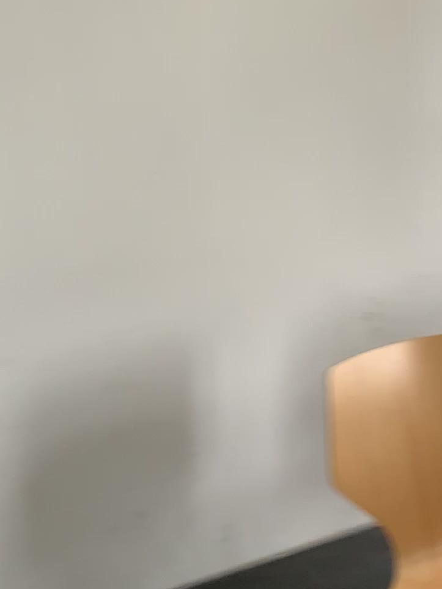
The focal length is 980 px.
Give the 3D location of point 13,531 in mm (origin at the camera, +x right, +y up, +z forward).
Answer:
(-479, -544, 2350)

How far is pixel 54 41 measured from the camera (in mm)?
2029

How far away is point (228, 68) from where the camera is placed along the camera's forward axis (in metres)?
2.21

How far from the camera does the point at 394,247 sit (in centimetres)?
254

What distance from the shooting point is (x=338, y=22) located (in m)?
2.28

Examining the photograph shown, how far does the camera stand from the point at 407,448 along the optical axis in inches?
75.4

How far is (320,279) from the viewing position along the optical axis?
2482 millimetres

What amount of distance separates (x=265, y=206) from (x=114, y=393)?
571 millimetres

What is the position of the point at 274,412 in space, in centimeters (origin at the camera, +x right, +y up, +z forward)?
(14, -30, 255)

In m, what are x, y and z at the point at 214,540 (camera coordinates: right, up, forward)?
(-0.01, -0.63, 2.59)

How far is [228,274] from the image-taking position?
2.37 metres

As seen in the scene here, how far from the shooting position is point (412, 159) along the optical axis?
2.48 m

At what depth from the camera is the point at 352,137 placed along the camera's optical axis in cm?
239
